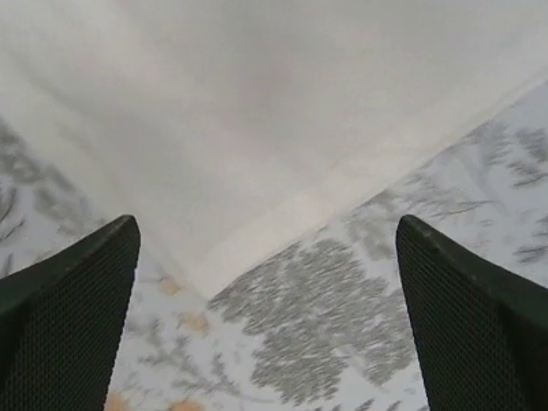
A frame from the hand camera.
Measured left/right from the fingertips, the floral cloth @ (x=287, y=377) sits 1.1cm right.
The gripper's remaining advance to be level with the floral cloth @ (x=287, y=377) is 2.6cm.
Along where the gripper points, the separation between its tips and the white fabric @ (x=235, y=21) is 12.8cm.
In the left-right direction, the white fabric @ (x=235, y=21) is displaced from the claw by 1.6cm left.
